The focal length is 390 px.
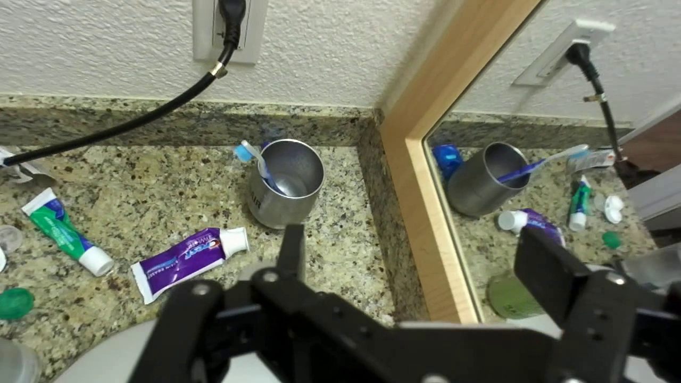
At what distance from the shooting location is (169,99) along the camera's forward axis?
483 mm

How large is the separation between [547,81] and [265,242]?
48.8 centimetres

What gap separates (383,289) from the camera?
0.539 meters

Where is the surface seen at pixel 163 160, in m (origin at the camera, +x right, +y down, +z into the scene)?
(-0.236, -0.044, 0.522)

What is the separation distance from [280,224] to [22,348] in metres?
0.274

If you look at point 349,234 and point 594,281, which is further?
point 349,234

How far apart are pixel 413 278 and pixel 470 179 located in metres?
0.198

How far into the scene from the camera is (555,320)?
0.433 ft

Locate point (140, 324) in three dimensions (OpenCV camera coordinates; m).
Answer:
(-0.221, 0.146, 0.433)

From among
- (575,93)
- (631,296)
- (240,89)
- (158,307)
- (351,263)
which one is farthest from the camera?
(575,93)

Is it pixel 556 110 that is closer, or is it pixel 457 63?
pixel 457 63

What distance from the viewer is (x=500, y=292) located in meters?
0.578

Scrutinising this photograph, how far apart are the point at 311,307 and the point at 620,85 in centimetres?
74.2

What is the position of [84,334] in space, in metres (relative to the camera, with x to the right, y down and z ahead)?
(-0.268, 0.148, 0.410)

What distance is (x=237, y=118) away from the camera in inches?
20.13

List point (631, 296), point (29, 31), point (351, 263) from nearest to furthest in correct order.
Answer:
point (631, 296), point (29, 31), point (351, 263)

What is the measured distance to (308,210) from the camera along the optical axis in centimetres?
47.7

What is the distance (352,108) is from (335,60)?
9.7 centimetres

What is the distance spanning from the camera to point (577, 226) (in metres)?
0.711

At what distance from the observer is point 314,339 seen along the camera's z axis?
9.0 cm

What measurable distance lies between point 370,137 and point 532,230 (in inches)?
17.70

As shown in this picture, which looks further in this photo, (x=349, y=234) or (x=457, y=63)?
(x=349, y=234)

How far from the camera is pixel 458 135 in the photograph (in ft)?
2.216
